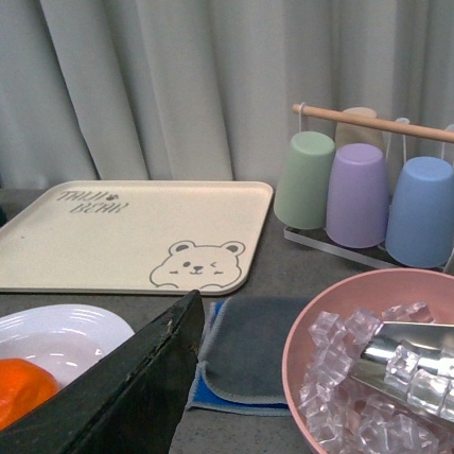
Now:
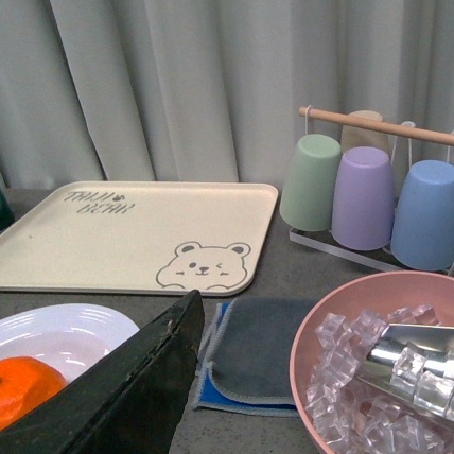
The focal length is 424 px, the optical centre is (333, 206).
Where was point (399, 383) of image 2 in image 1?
[393, 381]
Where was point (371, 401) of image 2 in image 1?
[366, 400]
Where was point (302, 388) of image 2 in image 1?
[295, 388]
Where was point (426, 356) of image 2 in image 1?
[420, 354]
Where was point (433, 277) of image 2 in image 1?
[427, 274]
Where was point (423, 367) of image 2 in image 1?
[417, 365]
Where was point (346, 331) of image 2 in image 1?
[340, 329]
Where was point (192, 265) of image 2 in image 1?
[186, 264]
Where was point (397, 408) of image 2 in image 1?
[391, 407]
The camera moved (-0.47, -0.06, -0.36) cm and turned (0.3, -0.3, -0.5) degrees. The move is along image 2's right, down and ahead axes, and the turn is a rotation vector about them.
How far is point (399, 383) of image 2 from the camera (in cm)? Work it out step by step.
In image 1: (393, 381)
Lens distortion: small
With the camera's turn undone = (393, 381) rotated by (-0.3, 0.3, 0.5) degrees = (394, 384)
Shift in x = 394 - 399 = -5 px, too small to triangulate
Depth by eye ≈ 31.3 cm
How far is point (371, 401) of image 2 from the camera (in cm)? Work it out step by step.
In image 1: (366, 400)
Lens distortion: small
With the camera's turn undone = (366, 400) rotated by (-0.3, 0.3, 0.5) degrees = (367, 403)
Shift in x = 367 - 371 = -4 px, too small to triangulate
Depth by eye ≈ 32.3 cm
